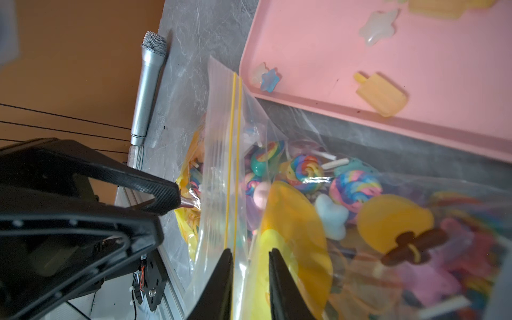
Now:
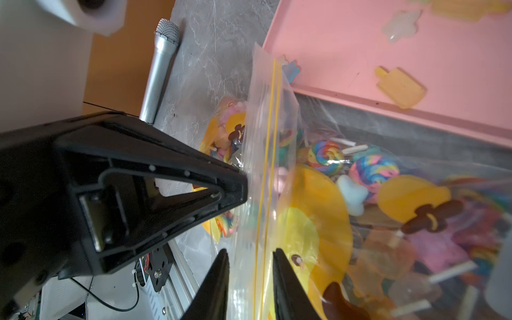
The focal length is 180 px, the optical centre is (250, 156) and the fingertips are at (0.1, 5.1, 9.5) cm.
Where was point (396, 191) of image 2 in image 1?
[377, 213]
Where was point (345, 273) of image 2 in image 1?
[327, 306]
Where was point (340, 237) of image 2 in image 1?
[319, 265]
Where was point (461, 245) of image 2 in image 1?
[454, 274]
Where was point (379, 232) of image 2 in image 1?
[360, 261]
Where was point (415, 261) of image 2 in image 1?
[402, 293]
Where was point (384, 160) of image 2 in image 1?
[365, 176]
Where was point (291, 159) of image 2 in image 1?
[268, 176]
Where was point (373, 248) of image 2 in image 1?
[355, 279]
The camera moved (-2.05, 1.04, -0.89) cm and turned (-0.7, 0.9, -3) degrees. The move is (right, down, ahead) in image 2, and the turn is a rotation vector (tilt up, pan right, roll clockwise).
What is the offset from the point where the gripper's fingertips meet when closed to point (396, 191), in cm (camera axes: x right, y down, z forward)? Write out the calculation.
Match in image 1: (377, 213)
Lens distortion: small
Without the rotation = (377, 213) rotated by (0.7, -0.9, 3) degrees = (369, 216)
Shift in x = 369 − 396 = -27 px
Pixels from centre = 369 − 250 = 119 px
Depth = (focal length × move right − pixels from centre × move ahead) ÷ shift = (180 × (-2.05) − 119 × (-0.89)) ÷ (-27) = (-369 − (-105.91)) ÷ (-27) = -263.09 ÷ (-27) = 9.7 cm
Right of the camera = (x − centre x) × depth ÷ focal length = (396 − 250) × 9.7 ÷ 180 = 7.9 cm
Down from the camera = (y − centre y) × depth ÷ focal length = (191 − 156) × 9.7 ÷ 180 = 1.9 cm
Offset = (right, down, depth) − fingertips = (7.9, 1.9, 9.7) − (0.1, 5.1, 9.5) = (7.8, -3.2, 0.2) cm
Is that point where the fingertips would close? no
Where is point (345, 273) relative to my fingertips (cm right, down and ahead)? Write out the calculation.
Match in image 1: (327, 306)
Lens distortion: small
Without the rotation = (327, 306) rotated by (0.7, -0.9, 3) degrees = (315, 305)
Shift in y = 305 − 273 = 32 px
Pixels from centre = 305 − 156 = 149 px
Depth = (focal length × move down − pixels from centre × move ahead) ÷ shift = (180 × 1.04 − 149 × (-0.89)) ÷ 32 = (187.2 − (-132.61)) ÷ 32 = 319.81 ÷ 32 = 10.0 cm
Right of the camera ≈ 5.3 cm
Down from the camera ≈ 6.1 cm
Offset = (right, down, depth) − fingertips = (5.3, 6.1, 10.0) − (0.1, 5.1, 9.5) = (5.2, 1.0, 0.5) cm
Is that point where the fingertips would close? no
